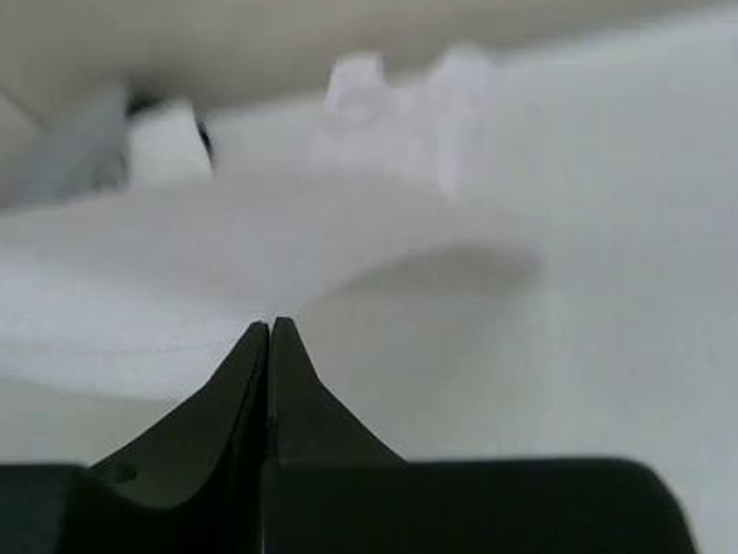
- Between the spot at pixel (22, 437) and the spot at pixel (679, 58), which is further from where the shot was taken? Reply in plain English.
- Of the spot at pixel (679, 58) and the spot at pixel (22, 437), the more distant from the viewpoint is the spot at pixel (22, 437).
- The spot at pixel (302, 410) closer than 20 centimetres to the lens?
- Yes.
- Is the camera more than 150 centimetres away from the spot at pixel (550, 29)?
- No.
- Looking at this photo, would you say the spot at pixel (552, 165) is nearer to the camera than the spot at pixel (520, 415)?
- No.
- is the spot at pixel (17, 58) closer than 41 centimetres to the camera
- No.
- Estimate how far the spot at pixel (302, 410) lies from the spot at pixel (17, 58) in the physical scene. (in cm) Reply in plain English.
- The spot at pixel (17, 58) and the spot at pixel (302, 410) sit about 89.3 centimetres from each other.
